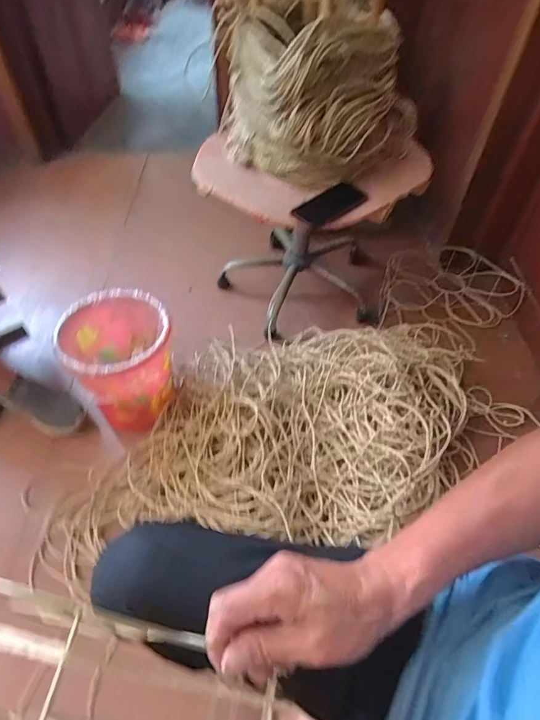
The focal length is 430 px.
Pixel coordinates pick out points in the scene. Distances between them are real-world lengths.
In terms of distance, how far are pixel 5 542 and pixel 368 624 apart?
838 millimetres

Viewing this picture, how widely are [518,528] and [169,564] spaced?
30.4 cm

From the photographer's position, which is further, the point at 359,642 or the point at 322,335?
the point at 322,335

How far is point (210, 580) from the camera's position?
369 mm

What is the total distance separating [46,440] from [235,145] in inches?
31.96

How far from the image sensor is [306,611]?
11.51 inches

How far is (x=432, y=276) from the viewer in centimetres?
123.7

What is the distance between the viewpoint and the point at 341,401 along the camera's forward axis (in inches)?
39.25

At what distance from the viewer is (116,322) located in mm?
998

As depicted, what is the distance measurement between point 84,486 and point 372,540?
24.64 inches

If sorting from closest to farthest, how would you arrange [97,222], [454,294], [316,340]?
[316,340], [454,294], [97,222]

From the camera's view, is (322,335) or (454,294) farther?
(454,294)

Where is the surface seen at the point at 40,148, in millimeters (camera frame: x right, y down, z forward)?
(-945, -858, 1778)

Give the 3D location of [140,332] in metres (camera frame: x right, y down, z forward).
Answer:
(-0.314, -0.061, 1.016)

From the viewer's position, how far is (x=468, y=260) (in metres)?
1.36

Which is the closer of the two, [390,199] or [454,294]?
[390,199]

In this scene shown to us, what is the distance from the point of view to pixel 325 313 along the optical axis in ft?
4.25

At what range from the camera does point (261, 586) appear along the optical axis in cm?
29.4

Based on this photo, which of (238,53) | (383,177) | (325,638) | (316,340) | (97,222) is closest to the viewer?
(325,638)

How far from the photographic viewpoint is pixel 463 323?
1.23 meters

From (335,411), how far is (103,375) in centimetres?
51.0

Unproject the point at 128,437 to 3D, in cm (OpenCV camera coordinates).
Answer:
(-34.0, 18.9, 98.4)

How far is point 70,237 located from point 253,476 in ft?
5.57
